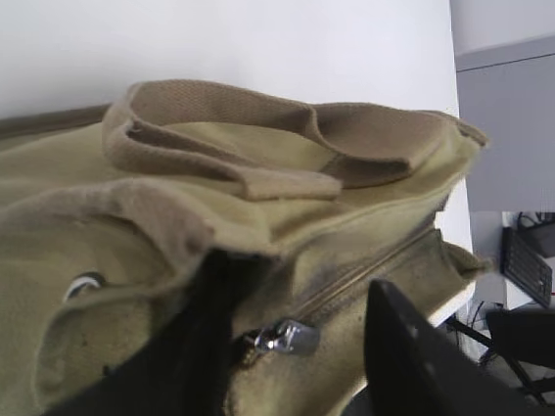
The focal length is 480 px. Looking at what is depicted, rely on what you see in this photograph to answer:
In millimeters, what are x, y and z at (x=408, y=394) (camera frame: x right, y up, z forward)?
(23, -33, 86)

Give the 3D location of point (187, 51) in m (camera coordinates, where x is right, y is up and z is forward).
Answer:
(-0.059, 0.103, 0.314)

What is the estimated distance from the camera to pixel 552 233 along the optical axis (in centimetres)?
124.4

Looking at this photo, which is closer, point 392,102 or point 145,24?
point 145,24

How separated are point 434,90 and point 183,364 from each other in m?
0.558

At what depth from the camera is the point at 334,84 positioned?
427 mm

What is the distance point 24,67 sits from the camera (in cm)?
24.4

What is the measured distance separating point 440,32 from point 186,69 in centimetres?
40.1

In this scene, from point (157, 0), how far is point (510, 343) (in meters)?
1.585

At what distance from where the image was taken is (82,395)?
0.238 feet

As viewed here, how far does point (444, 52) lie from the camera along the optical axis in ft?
1.955

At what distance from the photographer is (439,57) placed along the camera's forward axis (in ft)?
1.924

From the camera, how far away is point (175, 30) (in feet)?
1.008

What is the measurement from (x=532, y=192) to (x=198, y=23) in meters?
0.926

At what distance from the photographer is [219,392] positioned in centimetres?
10.6

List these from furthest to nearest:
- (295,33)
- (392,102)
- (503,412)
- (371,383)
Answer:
(392,102) → (295,33) → (371,383) → (503,412)

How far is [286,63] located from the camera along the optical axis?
0.382 m

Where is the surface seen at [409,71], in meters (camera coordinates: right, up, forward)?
(0.148, 0.152, 0.530)

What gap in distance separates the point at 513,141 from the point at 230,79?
33.62 inches

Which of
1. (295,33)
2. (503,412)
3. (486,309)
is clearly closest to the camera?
(503,412)

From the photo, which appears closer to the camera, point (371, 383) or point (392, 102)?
point (371, 383)

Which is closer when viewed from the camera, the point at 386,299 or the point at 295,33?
the point at 386,299
